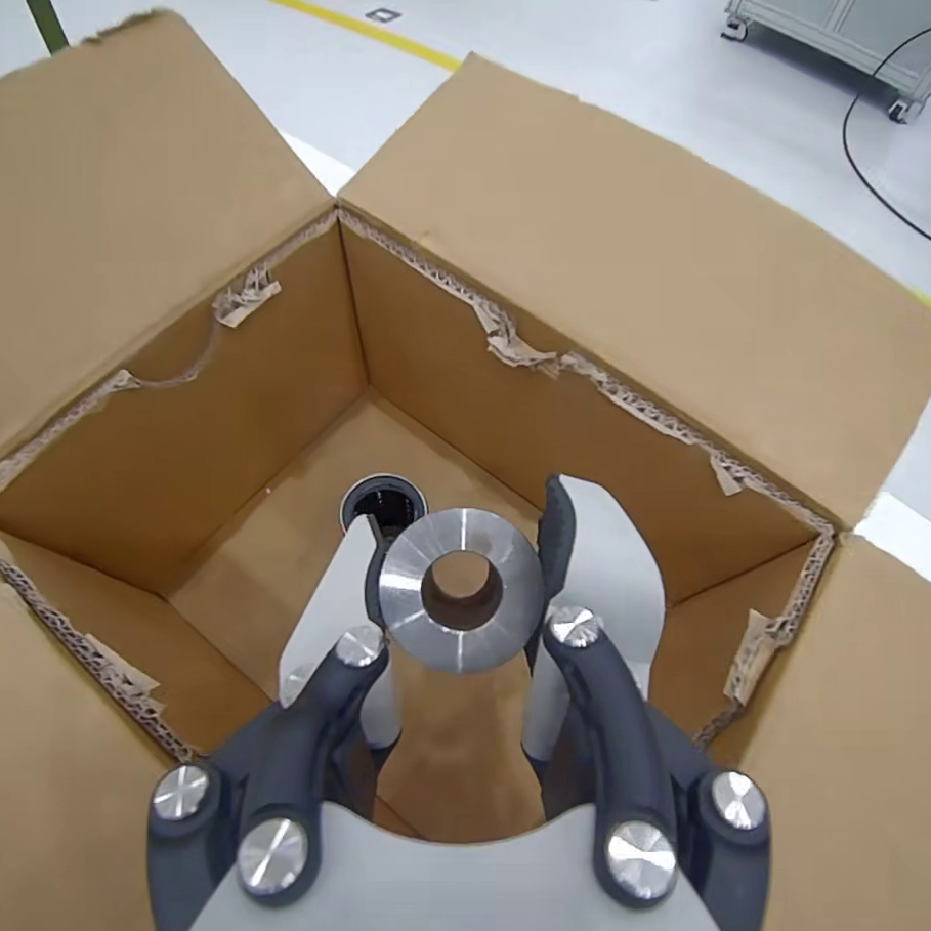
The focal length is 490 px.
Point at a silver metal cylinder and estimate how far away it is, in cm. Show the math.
Location: (475, 632)
Endpoints: (450, 509), (471, 671)
Size in pixels = √((471 − 450)² + (671 − 509)²) = 163 px
True size ≈ 3.6 cm
Depth = focal length × true size ÷ size in pixels = 490 × 3.6 ÷ 163 = 10.8 cm
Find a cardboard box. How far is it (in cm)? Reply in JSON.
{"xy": [142, 350], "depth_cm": 21.2}
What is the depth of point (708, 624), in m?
0.261
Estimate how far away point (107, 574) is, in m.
0.271
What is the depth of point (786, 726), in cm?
17.3
